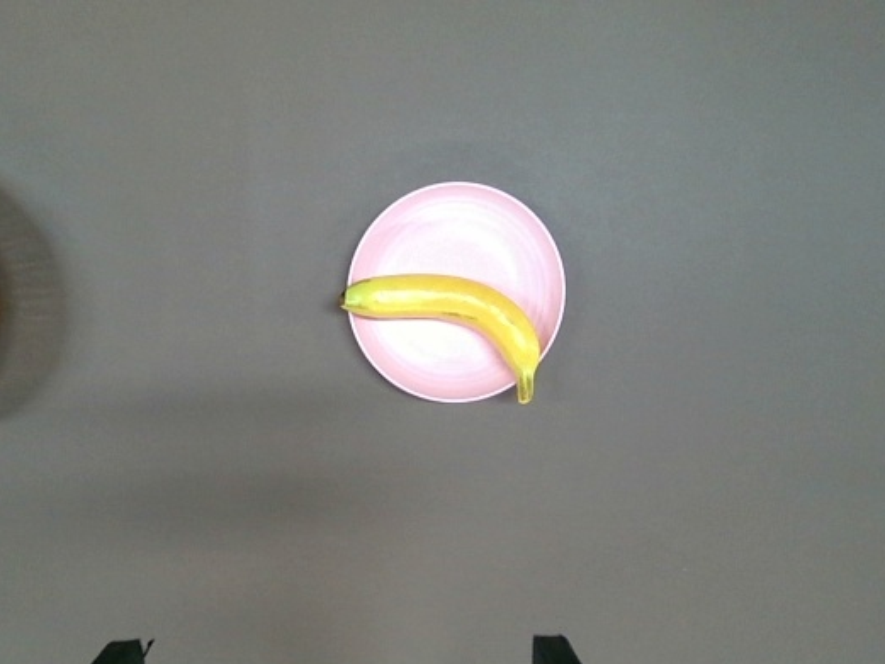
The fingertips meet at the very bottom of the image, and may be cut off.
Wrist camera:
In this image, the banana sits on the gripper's right.
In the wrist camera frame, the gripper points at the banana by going up.
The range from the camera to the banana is 58 centimeters.
